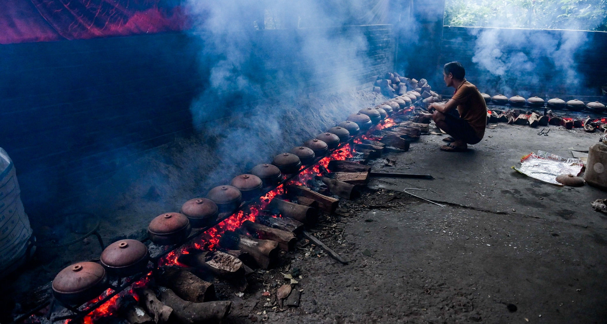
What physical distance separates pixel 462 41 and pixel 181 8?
1097 centimetres

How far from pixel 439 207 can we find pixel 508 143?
4248 mm

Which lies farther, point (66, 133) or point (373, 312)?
point (66, 133)

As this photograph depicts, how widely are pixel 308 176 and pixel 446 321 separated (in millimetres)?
3563

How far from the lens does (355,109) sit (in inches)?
403

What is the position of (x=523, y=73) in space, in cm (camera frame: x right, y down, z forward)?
(792, -321, 1224)

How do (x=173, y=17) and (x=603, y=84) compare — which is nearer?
(x=173, y=17)

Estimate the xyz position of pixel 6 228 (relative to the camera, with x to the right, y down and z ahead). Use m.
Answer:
(-2.89, 0.65, 3.31)

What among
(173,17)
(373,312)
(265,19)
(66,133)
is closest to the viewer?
(373,312)

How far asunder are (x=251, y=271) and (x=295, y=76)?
222 inches

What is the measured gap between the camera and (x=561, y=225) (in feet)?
15.3

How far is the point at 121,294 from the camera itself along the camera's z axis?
3.44 m

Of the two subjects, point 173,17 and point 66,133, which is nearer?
point 66,133

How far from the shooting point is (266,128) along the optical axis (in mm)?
7223

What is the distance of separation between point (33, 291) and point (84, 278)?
910 mm

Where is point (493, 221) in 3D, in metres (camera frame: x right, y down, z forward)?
(2.70, 0.84, 4.81)

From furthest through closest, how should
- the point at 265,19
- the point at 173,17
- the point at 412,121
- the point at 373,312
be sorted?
the point at 412,121 → the point at 265,19 → the point at 173,17 → the point at 373,312

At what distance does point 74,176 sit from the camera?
15.2 ft

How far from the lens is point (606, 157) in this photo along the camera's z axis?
543 cm

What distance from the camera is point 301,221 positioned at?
4.73 m

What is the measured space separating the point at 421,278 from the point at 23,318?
3.82 meters

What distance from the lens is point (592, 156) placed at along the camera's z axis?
5.62 metres

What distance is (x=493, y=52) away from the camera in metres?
12.5
